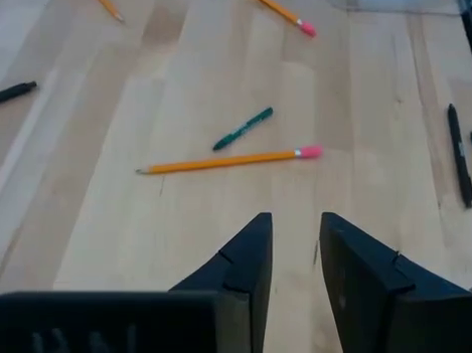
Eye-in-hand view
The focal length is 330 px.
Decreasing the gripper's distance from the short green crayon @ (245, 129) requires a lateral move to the left.
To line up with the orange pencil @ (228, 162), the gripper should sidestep left.
